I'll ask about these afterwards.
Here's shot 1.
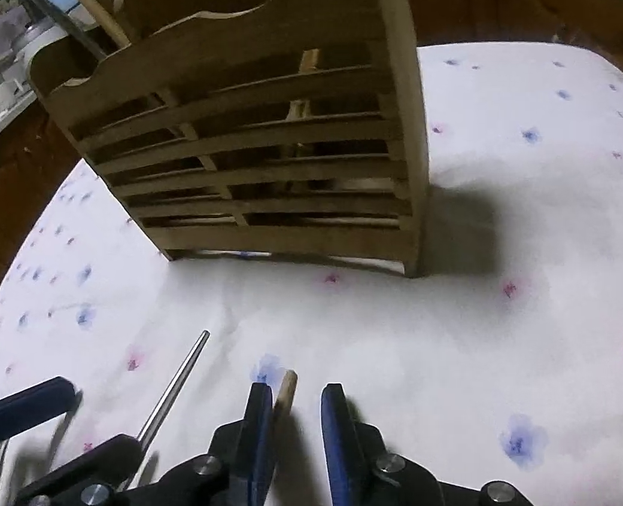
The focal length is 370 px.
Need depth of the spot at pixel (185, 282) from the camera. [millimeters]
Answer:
approximately 171 millimeters
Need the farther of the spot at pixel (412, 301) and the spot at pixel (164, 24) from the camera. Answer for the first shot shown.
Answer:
the spot at pixel (412, 301)
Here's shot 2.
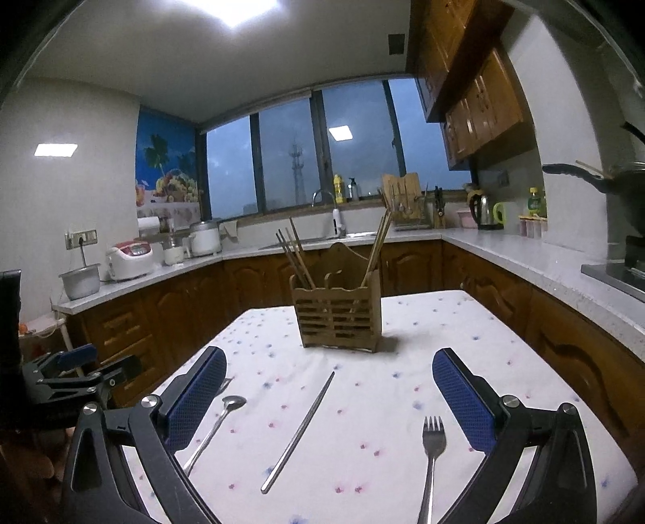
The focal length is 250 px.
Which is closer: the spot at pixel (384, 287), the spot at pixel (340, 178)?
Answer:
the spot at pixel (384, 287)
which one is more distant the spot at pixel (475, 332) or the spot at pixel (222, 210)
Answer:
the spot at pixel (222, 210)
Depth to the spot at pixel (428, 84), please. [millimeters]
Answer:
approximately 1127 millimeters
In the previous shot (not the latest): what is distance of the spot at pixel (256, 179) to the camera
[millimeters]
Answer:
approximately 124 millimeters
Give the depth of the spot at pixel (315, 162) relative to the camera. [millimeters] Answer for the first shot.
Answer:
approximately 113 millimeters
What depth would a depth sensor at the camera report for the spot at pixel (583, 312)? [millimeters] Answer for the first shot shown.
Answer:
approximately 107 millimeters
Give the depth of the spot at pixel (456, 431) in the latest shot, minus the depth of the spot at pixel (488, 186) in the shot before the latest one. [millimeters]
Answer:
31 millimeters
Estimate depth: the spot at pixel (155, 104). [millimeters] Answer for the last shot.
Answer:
approximately 1295 millimeters
